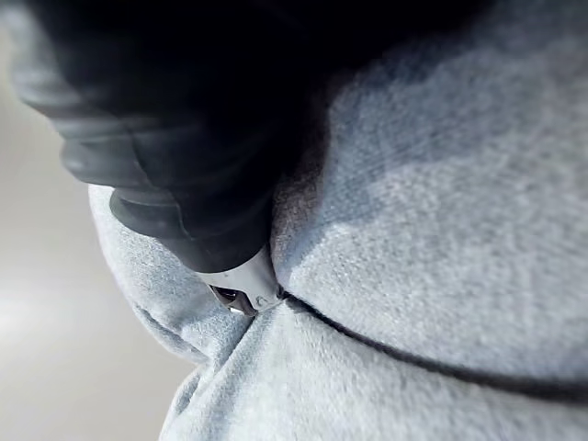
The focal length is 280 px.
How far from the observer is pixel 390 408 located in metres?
0.062

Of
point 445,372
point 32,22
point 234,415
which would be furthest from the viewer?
point 234,415

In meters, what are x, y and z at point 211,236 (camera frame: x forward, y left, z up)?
(0.072, 0.020, -0.001)

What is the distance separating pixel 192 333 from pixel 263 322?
0.132 feet

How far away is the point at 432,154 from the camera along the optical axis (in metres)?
0.050

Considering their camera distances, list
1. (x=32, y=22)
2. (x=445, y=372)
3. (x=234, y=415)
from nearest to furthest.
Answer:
1. (x=32, y=22)
2. (x=445, y=372)
3. (x=234, y=415)

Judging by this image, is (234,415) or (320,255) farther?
(234,415)

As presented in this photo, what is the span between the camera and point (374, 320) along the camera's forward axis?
7.0cm

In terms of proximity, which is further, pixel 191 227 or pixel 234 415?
pixel 234 415

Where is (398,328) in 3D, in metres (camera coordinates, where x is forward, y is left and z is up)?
(0.065, -0.026, -0.023)

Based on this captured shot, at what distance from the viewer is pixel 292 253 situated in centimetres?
7.3

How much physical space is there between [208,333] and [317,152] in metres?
0.091

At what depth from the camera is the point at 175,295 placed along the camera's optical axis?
11.1 cm

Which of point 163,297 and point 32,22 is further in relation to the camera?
point 163,297

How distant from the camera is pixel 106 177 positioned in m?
0.058

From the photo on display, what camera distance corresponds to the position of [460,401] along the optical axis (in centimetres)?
5.2

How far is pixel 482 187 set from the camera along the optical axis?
4.6 cm

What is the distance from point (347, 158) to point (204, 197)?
0.115ft

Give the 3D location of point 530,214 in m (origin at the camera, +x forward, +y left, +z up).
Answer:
(0.042, -0.037, 0.003)

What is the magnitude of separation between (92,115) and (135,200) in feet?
0.091

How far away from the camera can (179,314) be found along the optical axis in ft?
0.383

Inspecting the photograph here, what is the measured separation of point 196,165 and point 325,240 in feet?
0.115

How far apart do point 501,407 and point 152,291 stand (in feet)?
0.357
